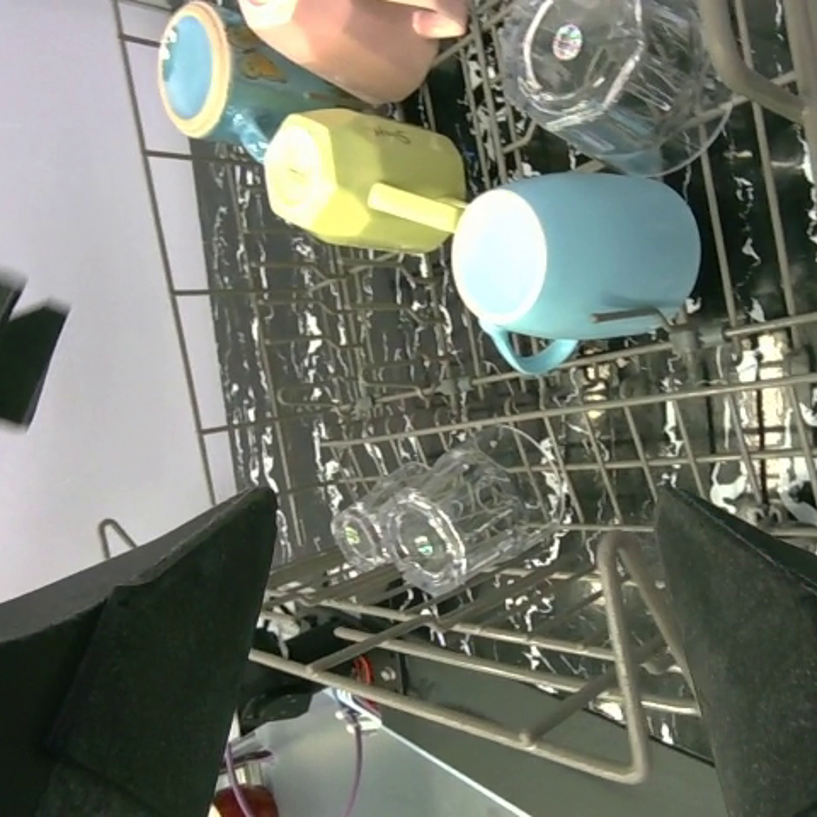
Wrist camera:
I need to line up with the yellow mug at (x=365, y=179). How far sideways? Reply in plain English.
Looks like 5.8 centimeters to the left.
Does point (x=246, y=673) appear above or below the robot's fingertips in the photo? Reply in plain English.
Point (x=246, y=673) appears below the robot's fingertips in the photo.
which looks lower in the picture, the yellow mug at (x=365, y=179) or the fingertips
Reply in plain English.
In the picture, the fingertips appear lower than the yellow mug at (x=365, y=179).
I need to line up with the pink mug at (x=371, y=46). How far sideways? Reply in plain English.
Looks like 5.7 centimeters to the left.
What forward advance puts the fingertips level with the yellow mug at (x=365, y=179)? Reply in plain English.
26.5 centimeters or so.
